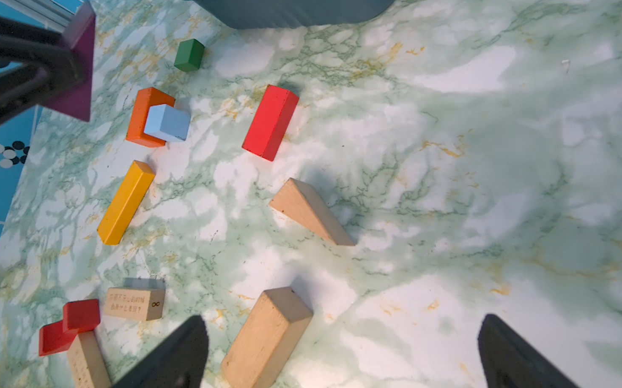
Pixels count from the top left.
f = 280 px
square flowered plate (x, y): No square flowered plate in this image
can see the tan block: Yes
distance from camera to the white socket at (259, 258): Not in this picture
pixel (500, 101) distance to camera: 167 millimetres
